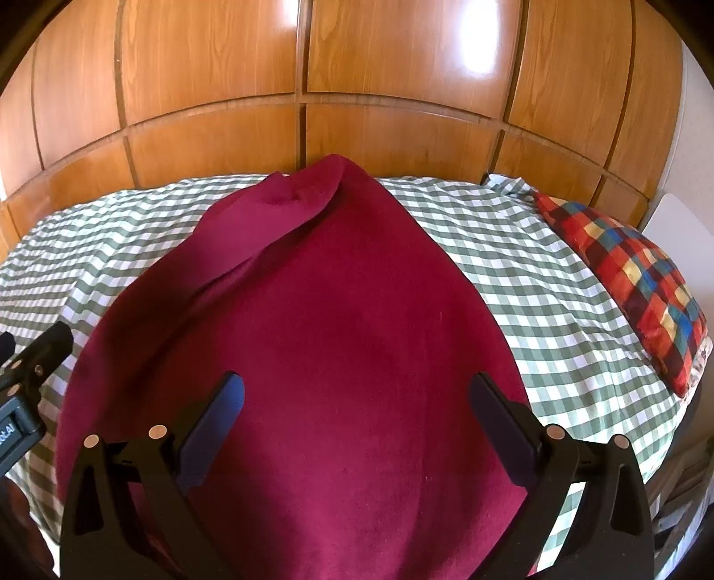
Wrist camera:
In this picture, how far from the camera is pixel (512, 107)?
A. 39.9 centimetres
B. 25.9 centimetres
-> A. 39.9 centimetres
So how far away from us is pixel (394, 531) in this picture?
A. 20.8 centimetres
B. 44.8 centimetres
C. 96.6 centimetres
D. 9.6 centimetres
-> D. 9.6 centimetres
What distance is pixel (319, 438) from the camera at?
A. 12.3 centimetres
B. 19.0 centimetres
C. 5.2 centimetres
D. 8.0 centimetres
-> A. 12.3 centimetres
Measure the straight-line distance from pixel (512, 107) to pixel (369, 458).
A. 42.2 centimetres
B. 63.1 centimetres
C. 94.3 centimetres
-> B. 63.1 centimetres
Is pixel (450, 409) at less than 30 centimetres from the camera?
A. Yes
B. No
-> A. Yes
